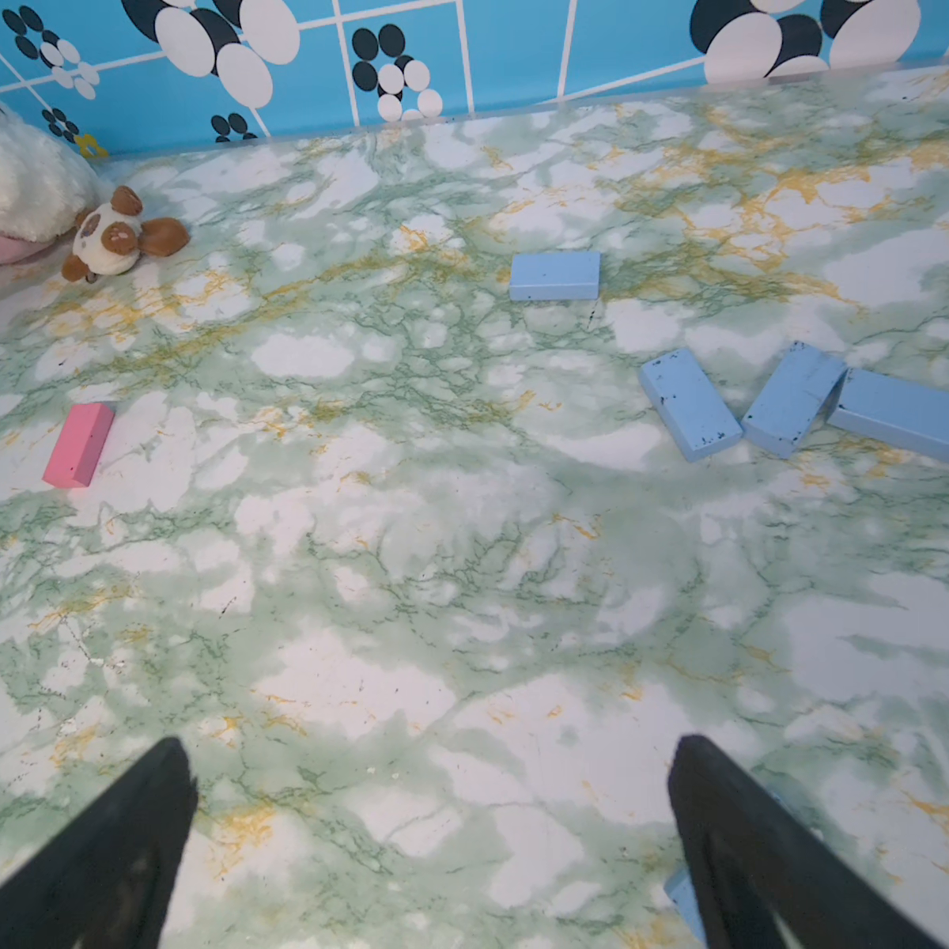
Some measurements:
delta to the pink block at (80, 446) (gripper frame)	0.251 m left, 0.075 m down and 0.289 m forward
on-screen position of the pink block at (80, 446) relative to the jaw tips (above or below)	above
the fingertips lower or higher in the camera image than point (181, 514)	lower
